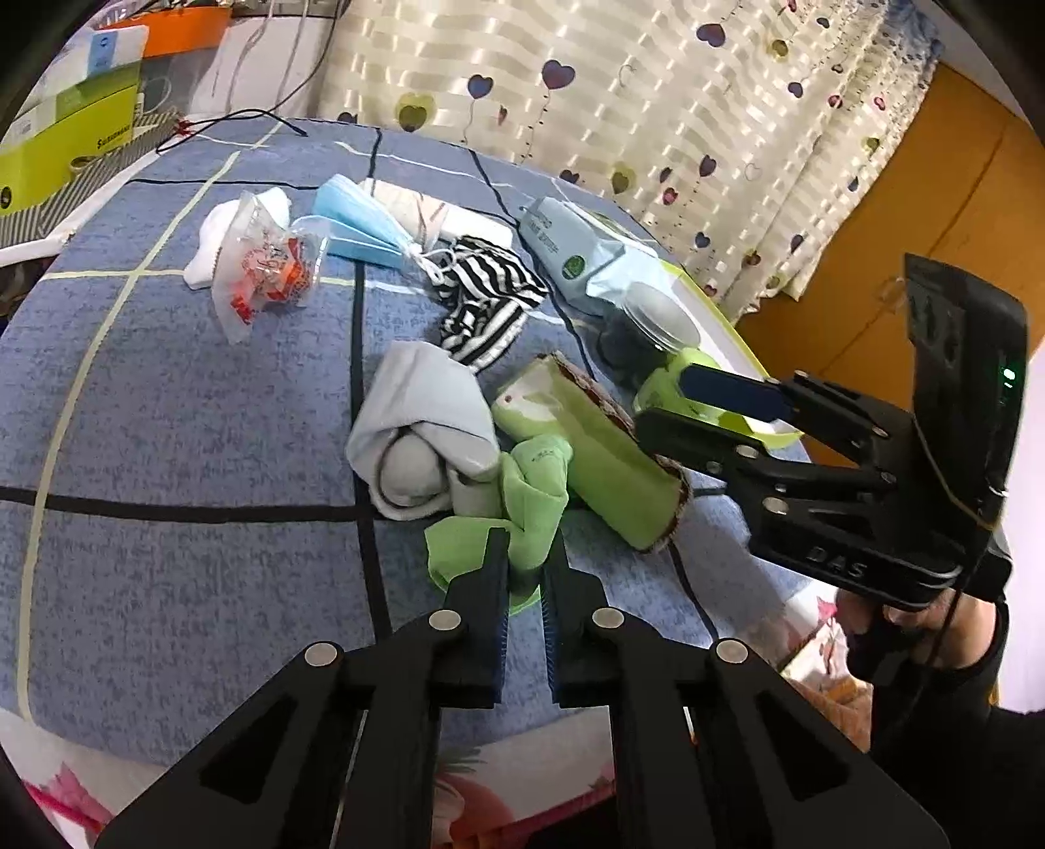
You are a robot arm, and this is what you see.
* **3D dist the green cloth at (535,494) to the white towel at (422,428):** 5.3 cm
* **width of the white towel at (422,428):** 5.6 cm
